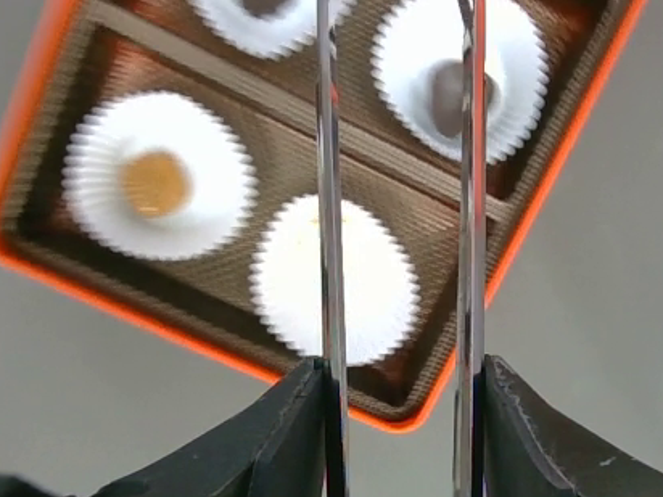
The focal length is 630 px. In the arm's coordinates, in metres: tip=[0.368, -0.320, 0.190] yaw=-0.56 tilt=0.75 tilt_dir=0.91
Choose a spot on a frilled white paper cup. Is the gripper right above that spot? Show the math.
Frilled white paper cup: pixel (163, 127)
Where the gripper would land: (377, 295)
Error right in the image ≈ -0.093 m
Error up in the image ≈ 0.074 m
Image right, in the arm's axes = (cos(yaw), sin(yaw)) = (cos(-0.56), sin(-0.56)) = (0.847, -0.531)
Image up, in the arm's axes = (-sin(yaw), cos(yaw)) = (0.531, 0.847)
Move = error right * image right + error up * image up = -0.093 * (0.847, -0.531) + 0.074 * (0.531, 0.847) = (-0.039, 0.112) m
Target = tip + move = (0.368, -0.320) + (-0.039, 0.112) = (0.329, -0.208) m
Length of the move = sqrt((-0.039)^2 + 0.112^2) = 0.119 m
Lined up (within 0.02 m)? 0.119 >= 0.02, so no
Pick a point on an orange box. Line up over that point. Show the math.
Orange box: pixel (60, 23)
Where the gripper would land: (377, 295)
Error right in the image ≈ -0.122 m
Error up in the image ≈ 0.110 m
Image right, in the arm's axes = (cos(yaw), sin(yaw)) = (cos(-0.56), sin(-0.56)) = (0.847, -0.531)
Image up, in the arm's axes = (-sin(yaw), cos(yaw)) = (0.531, 0.847)
Move = error right * image right + error up * image up = -0.122 * (0.847, -0.531) + 0.110 * (0.531, 0.847) = (-0.045, 0.158) m
Target = tip + move = (0.368, -0.320) + (-0.045, 0.158) = (0.323, -0.162) m
Length of the move = sqrt((-0.045)^2 + 0.158^2) = 0.164 m
Lined up to begin with (within 0.02 m)? 0.164 >= 0.02, so no
